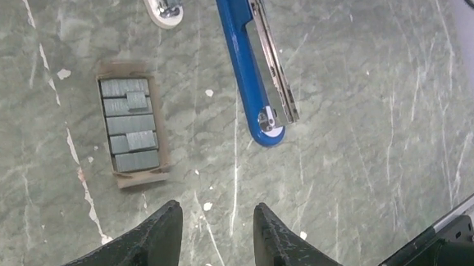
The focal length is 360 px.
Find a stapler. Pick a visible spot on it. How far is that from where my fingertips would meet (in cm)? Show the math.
Where the fingertips would meet: at (216, 209), depth: about 14.9 cm
Stapler: at (262, 83), depth: about 30.7 cm
Ahead = object depth - fingertip depth = 30.7 - 14.9 = 15.8 cm
Right of the fingertips: about 3.3 cm
Down from the fingertips: about -9.1 cm
Straight-line distance = sqrt(ahead^2 + right^2 + down^2) = sqrt(15.8^2 + 3.3^2 + (-9.1)^2) = 18.5 cm
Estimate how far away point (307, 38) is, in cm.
37.0
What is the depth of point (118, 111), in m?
0.248
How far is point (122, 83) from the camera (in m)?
0.253
